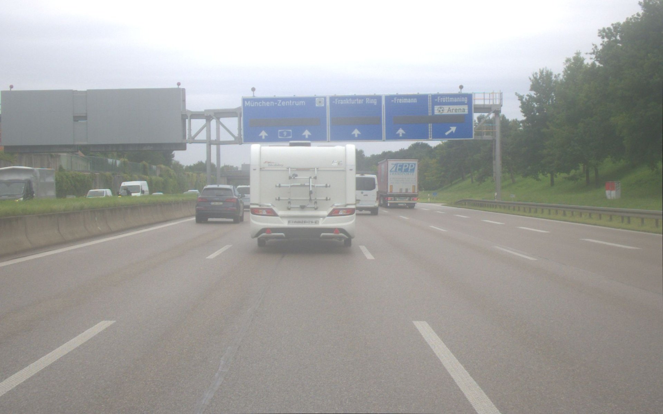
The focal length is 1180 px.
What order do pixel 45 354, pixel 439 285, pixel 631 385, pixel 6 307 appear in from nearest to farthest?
pixel 631 385, pixel 45 354, pixel 6 307, pixel 439 285

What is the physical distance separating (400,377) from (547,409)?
167 cm

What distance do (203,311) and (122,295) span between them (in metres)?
2.39

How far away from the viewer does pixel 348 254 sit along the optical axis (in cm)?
2711

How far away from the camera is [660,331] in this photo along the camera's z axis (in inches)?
508

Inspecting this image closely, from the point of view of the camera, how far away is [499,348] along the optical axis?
37.6 ft

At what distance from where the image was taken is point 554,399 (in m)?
8.57

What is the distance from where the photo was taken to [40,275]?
19.9 m

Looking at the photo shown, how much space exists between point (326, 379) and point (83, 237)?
927 inches

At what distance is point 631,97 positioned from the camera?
7474 centimetres

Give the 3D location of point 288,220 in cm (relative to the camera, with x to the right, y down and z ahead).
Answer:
(-89, 40, 2589)

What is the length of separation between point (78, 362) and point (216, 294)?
22.2 feet

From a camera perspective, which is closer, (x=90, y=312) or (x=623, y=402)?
(x=623, y=402)

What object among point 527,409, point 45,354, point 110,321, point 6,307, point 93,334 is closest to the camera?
point 527,409

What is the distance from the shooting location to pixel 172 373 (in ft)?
31.7

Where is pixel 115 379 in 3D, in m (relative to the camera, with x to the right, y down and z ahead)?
(-1.70, 1.40, 9.44)

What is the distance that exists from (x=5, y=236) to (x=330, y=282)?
9.01 m

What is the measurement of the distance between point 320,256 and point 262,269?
411 centimetres

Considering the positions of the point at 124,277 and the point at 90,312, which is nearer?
the point at 90,312

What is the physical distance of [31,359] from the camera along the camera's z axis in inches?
412

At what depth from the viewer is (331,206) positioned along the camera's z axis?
2603cm

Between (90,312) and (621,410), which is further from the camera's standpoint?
(90,312)

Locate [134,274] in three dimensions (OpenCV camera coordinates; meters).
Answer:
(-3.39, 1.23, 20.57)
